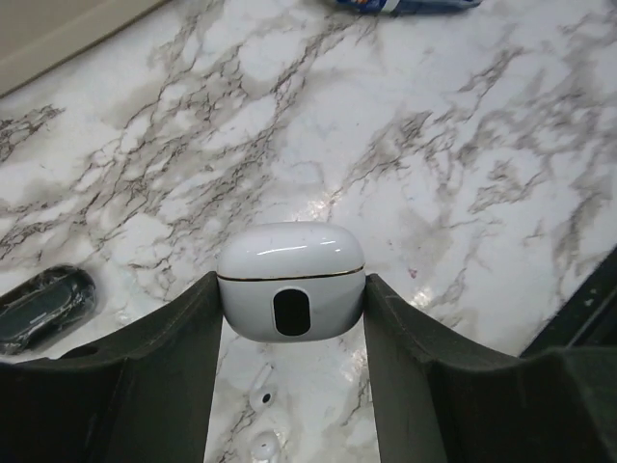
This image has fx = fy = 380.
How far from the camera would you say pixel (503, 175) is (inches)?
I'd estimate 13.7in.
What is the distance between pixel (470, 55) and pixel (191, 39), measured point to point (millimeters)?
~270mm
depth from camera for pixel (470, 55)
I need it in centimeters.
Pixel (470, 55) sits about 37.6cm away.
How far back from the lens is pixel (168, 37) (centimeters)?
Looks like 31.8cm.
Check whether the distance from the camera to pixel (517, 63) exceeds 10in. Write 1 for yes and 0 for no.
1
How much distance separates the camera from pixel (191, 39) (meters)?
I'd say 0.321m.
